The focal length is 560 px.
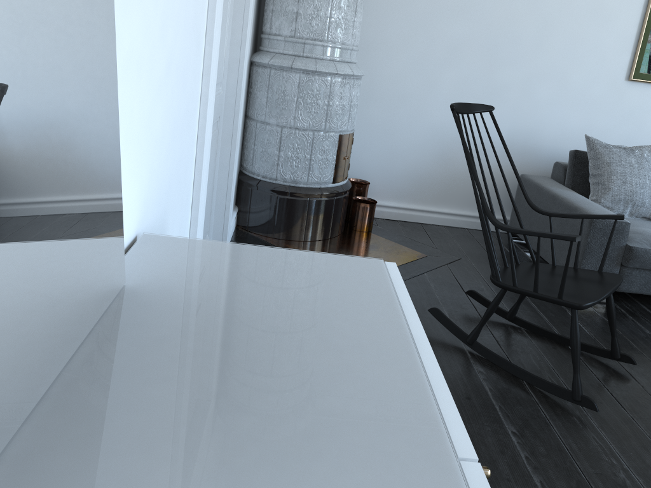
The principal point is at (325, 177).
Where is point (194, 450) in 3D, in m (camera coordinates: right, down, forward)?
(-2.02, 4.22, 8.63)

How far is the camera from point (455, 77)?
3899 mm

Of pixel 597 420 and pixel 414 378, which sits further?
pixel 414 378

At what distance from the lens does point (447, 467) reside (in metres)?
8.26

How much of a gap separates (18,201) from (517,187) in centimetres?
377

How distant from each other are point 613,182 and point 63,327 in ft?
11.2

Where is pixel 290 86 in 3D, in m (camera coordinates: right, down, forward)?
(-0.20, -0.52, 3.21)

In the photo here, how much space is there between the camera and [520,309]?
287 centimetres

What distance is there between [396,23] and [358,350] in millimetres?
6880

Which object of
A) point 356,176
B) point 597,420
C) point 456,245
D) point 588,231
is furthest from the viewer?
point 356,176

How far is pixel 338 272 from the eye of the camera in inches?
392

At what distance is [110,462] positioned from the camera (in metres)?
8.31

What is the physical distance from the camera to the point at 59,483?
26.1 ft

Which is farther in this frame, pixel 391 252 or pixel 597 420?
pixel 391 252

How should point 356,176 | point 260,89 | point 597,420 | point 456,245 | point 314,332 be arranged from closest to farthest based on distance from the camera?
point 597,420, point 260,89, point 456,245, point 356,176, point 314,332

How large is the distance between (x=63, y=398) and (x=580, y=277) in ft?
28.1

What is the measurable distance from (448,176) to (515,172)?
1.48 metres

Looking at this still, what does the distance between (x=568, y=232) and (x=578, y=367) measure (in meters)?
1.28

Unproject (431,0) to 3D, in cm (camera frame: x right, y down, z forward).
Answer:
(72, -119, 377)

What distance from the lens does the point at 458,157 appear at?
13.2 feet

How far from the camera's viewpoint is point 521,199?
3857mm

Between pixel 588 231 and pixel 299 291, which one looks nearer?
pixel 588 231

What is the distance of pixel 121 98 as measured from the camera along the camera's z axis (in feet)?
3.18
